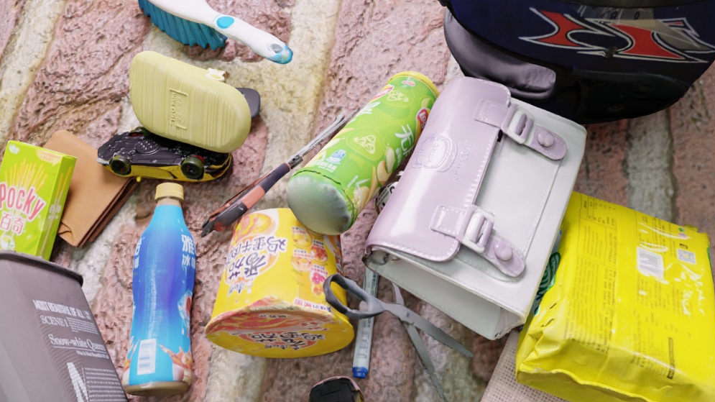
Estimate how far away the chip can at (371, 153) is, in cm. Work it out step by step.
Edges: (299, 221), (435, 85)
Actual size across the line of sight ~ 19.4 cm
Size in pixels = sqrt((435 - 299)**2 + (221 - 85)**2) = 192 px
Focal length ~ 660 px
Distance = focal length * actual size / size in pixels = 660 * 19.4 / 192 = 66.7 cm
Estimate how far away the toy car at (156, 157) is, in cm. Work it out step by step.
Edges: (102, 144), (227, 174)
Actual size across the line of sight ~ 14.9 cm
Size in pixels = sqrt((227 - 102)**2 + (174 - 144)**2) = 129 px
Distance = focal length * actual size / size in pixels = 660 * 14.9 / 129 = 76.2 cm
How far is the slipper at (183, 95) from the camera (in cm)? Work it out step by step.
Edges: (129, 85), (251, 122)
Actual size across the line of sight ~ 14.4 cm
Size in pixels = sqrt((251 - 129)**2 + (122 - 85)**2) = 127 px
Distance = focal length * actual size / size in pixels = 660 * 14.4 / 127 = 74.8 cm
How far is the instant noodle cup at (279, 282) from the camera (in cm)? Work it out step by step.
Edges: (279, 207), (279, 357)
Actual size across the line of sight ~ 14.6 cm
Size in pixels = 357 - 207 = 150 px
Distance = focal length * actual size / size in pixels = 660 * 14.6 / 150 = 64.2 cm
